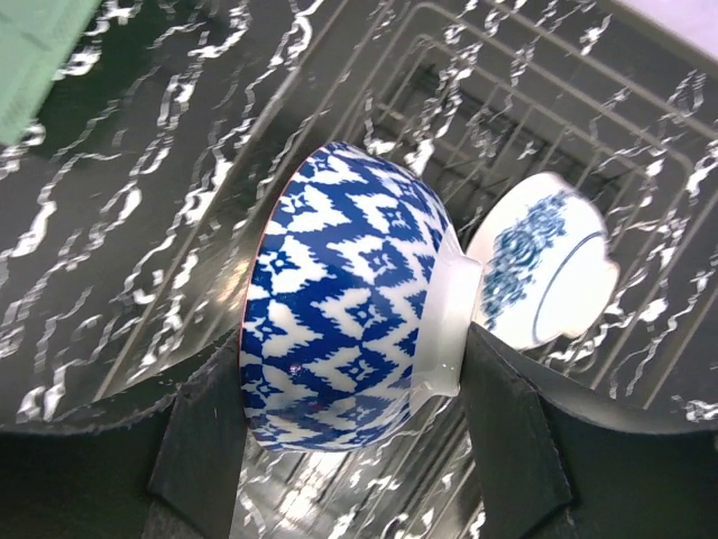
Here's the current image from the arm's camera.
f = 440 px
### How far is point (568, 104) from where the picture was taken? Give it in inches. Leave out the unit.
13.7

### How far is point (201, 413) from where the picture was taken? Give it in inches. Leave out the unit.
3.5

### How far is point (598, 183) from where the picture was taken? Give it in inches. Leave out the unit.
13.6

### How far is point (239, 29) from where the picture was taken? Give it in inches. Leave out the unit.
14.1

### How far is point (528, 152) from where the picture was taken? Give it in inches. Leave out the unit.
13.7

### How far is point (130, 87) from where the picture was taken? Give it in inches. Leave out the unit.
14.2

